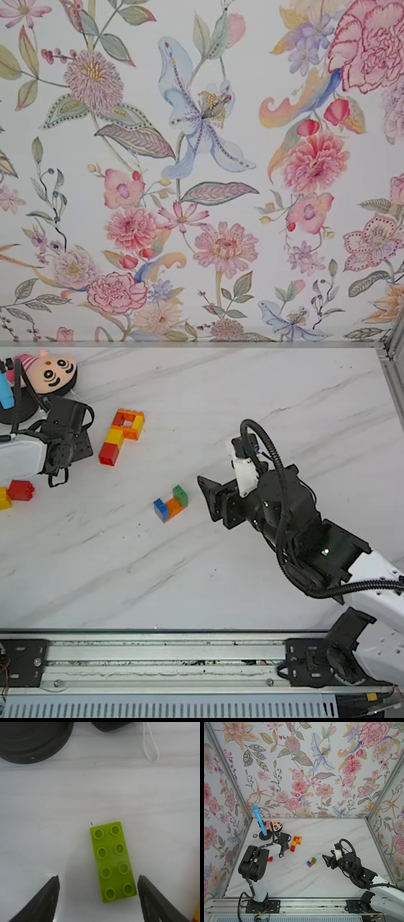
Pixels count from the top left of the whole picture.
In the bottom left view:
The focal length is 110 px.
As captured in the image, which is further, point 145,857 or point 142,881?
point 145,857

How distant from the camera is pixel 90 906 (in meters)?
0.11

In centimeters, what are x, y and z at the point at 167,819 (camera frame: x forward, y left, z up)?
(12.0, -7.2, 0.2)

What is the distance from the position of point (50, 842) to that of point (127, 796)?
3.67 inches

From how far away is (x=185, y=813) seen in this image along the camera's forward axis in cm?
12.1

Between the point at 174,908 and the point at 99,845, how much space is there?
0.06 metres

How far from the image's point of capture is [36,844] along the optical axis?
0.12 meters

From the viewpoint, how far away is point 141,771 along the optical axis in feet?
0.42

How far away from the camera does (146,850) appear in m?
0.12

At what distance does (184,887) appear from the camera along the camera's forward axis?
0.358 ft

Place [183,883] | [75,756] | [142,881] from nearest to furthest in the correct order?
[142,881], [183,883], [75,756]

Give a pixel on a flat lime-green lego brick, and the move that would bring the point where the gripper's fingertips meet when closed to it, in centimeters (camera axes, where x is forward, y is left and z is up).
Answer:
[112, 862], offset (0.7, -1.2, 1.4)

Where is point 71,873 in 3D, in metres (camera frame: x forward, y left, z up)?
(0.111, 0.029, -0.047)

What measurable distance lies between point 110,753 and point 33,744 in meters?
0.09

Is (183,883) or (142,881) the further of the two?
(183,883)

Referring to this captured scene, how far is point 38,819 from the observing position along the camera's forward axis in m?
0.12

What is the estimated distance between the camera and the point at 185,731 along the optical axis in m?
0.14
